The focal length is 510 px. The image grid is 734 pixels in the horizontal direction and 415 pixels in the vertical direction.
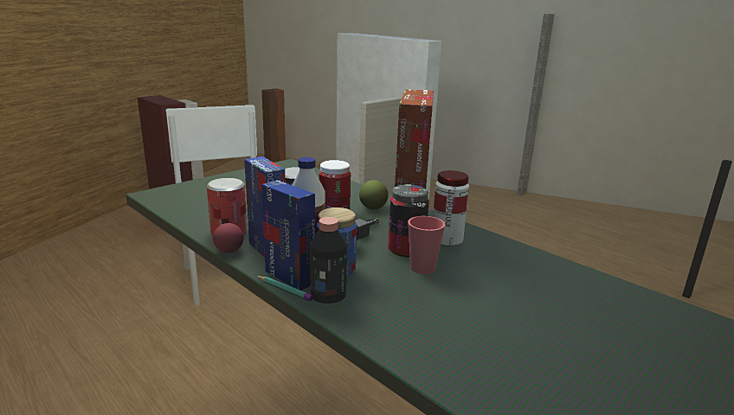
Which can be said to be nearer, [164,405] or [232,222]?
[232,222]

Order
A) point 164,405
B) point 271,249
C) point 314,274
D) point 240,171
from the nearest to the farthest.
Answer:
point 314,274 < point 271,249 < point 240,171 < point 164,405

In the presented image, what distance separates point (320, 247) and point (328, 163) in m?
0.37

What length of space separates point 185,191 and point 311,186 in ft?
1.76

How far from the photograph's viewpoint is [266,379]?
76.82 inches

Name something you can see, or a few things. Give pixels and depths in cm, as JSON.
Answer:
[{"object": "ball", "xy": [373, 194], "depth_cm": 118.1}, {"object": "jar", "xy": [401, 213], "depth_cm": 96.0}]

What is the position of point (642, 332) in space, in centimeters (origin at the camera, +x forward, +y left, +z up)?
(78.5, -42.2, -19.1)

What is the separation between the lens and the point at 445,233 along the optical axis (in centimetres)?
103.0

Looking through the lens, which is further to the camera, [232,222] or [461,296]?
[232,222]

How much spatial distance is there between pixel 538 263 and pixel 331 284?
1.392ft

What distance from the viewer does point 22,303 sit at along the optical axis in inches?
93.54

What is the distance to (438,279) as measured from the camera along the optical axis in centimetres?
91.7

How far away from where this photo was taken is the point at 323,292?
82.5cm

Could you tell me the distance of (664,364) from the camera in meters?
0.71

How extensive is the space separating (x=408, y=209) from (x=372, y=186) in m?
0.25

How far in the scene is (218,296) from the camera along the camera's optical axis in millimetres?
2493

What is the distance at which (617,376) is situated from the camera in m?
0.69

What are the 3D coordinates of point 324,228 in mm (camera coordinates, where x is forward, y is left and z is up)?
(801, 67, -33)
